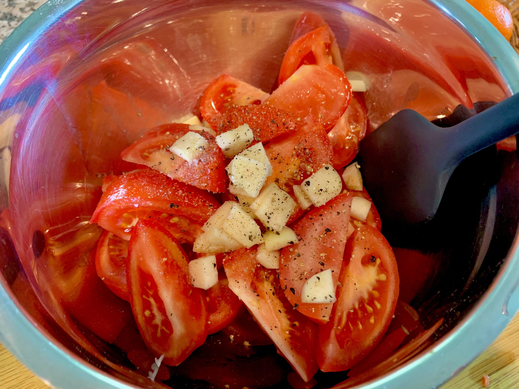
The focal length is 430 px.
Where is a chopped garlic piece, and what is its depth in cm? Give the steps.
Position in the image: (273, 207)
Opposite edges: (270, 183), (277, 230)
Span in pixels = √((277 - 270)² + (230 - 183)²) = 48 px
Physical span ≈ 2.1 cm
Distance = focal length × physical span / span in pixels = 430 × 2.1 / 48 = 18.8 cm
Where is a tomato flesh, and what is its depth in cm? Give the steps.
Position in the image: (359, 302)
Opposite edges: (338, 371), (380, 234)
Span in pixels = √((380 - 338)² + (371 - 234)²) = 143 px
Physical span ≈ 6.4 cm
Distance = focal length × physical span / span in pixels = 430 × 6.4 / 143 = 19.2 cm
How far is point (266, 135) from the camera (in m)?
0.207
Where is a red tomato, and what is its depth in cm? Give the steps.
Position in the image: (164, 294)
Opposite edges: (143, 220), (182, 360)
Span in pixels = √((182 - 143)² + (360 - 220)²) = 145 px
Physical span ≈ 6.4 cm
Distance = focal length × physical span / span in pixels = 430 × 6.4 / 145 = 19.0 cm
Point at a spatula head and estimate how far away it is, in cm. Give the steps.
Position in the image: (405, 167)
Opposite edges: (405, 223), (406, 109)
Span in pixels = √((406 - 405)² + (223 - 109)²) = 114 px
Physical span ≈ 5.6 cm
Distance = focal length × physical span / span in pixels = 430 × 5.6 / 114 = 21.1 cm
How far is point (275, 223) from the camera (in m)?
0.190
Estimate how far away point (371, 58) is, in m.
0.252
